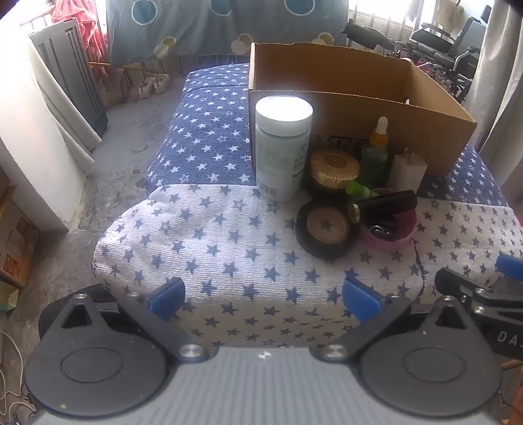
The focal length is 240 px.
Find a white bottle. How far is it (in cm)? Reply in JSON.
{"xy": [284, 118], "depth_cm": 19.7}
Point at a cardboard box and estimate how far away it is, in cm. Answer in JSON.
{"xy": [351, 87], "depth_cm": 41.5}
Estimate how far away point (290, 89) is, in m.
0.42
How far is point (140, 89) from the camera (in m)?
1.46
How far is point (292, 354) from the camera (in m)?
0.06
